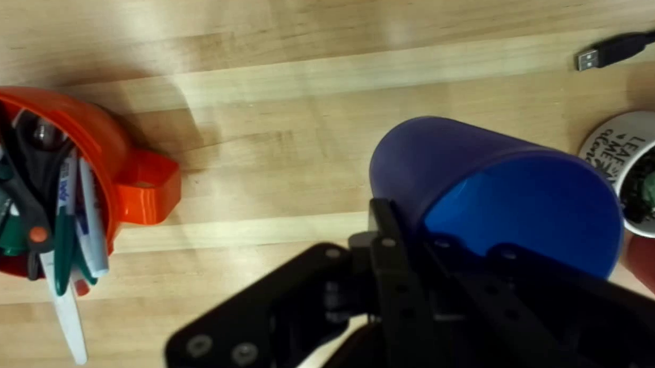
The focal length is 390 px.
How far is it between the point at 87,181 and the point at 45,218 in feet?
0.11

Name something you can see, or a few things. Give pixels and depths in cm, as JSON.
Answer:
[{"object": "cup", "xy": [435, 152], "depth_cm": 16.4}]

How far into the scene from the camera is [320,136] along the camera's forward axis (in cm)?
31.6

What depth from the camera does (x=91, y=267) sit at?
0.837 feet

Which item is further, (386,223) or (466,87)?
(466,87)

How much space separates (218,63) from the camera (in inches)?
11.64

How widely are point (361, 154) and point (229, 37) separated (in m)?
0.14

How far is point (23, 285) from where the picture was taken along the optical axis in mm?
390

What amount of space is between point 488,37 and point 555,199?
157 millimetres

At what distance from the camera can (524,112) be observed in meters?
0.30

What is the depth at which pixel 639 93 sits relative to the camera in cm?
29.2

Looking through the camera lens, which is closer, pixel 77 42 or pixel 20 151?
pixel 20 151

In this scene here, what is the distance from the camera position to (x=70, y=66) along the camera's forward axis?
30.1 centimetres

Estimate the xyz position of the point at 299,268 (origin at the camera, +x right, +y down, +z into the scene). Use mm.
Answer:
(-8, 24, 111)

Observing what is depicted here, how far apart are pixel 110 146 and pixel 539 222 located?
263 mm

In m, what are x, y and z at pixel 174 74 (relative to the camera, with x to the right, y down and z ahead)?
(-0.119, -0.085, 0.300)

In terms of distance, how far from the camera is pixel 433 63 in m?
0.29

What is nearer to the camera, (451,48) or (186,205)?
(451,48)
